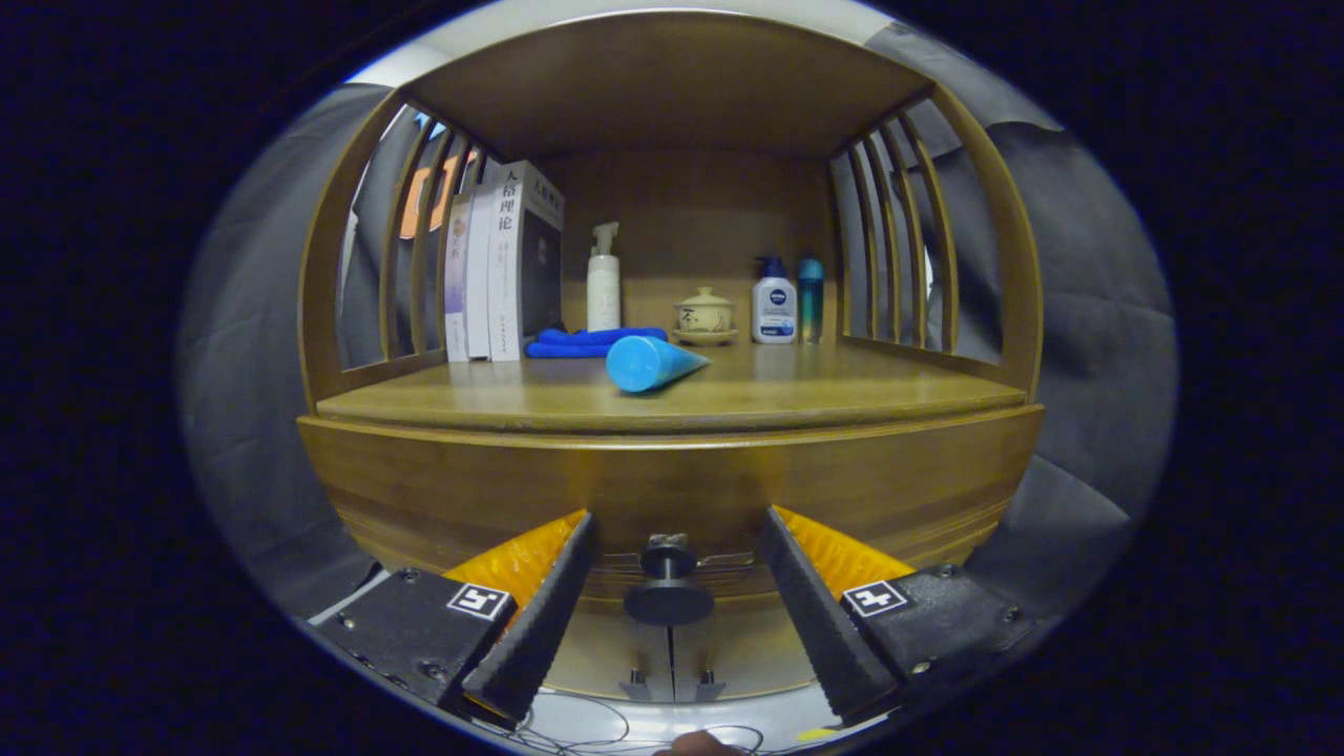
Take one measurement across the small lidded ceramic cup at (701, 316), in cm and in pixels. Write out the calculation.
Real size: about 7.0 cm
Endpoints: (675, 316), (733, 316)
Size in the image = 733 - 675 = 58 px
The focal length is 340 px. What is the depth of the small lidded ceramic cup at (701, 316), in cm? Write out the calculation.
Depth = focal length * real size / size in the image = 340 * 7.0 / 58 = 41.0 cm
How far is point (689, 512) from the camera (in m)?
0.136
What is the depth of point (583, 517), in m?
0.130
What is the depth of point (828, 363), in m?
0.269
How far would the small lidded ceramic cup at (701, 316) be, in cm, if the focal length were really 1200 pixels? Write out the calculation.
Depth = focal length * real size / size in the image = 1200 * 7.0 / 58 = 144.8 cm
